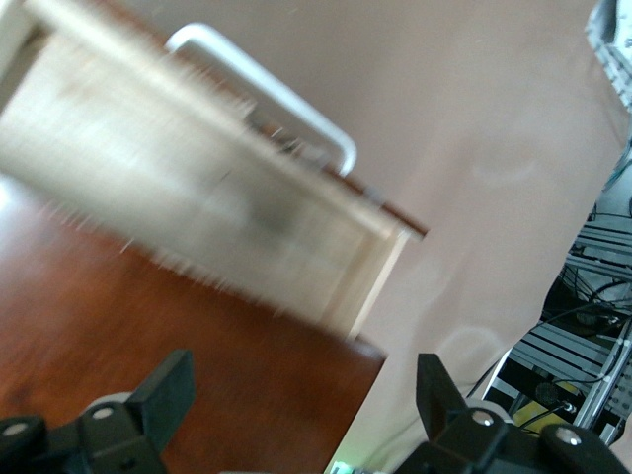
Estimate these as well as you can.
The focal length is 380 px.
Is the handle at (268,89) set back farther from the camera than point (115,58)? Return a boolean.
True
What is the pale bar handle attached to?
the front of the drawer
Distance from camera: which is greater, point (352,112) or point (469,138)?
point (469,138)
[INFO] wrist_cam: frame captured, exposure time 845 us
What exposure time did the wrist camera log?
845 us
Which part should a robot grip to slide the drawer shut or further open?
the pale bar handle
distance the drawer at (198,197) and the handle at (268,89)
Measure in centimetres.
11.5
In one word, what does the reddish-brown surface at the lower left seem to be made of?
wood
